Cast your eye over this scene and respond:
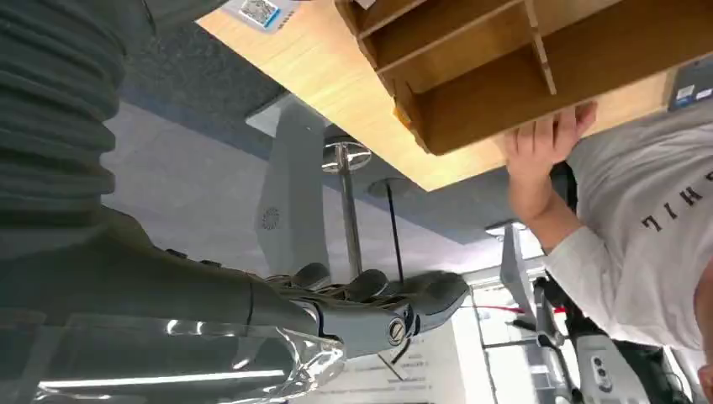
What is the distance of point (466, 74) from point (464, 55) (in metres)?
0.02

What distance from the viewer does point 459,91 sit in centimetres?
28.4

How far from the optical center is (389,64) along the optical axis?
0.767ft

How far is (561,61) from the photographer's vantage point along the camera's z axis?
0.24 meters

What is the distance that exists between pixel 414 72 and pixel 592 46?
0.12m

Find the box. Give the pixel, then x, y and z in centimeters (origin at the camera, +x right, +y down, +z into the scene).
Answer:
(497,76), at (10.5, -9.6, 27.0)

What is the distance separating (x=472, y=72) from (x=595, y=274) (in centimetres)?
43.8

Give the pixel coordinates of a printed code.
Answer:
(256, 11)

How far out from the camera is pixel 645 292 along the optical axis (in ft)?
1.64

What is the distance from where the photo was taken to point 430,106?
29.3cm

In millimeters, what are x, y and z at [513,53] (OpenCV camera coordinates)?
(117, -113, 270)

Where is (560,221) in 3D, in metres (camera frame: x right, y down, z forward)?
(0.324, 0.027, 0.577)

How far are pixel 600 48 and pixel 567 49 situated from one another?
0.02 meters

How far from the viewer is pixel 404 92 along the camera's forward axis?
0.28m

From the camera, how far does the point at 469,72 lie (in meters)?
0.28

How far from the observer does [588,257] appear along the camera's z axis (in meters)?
0.56
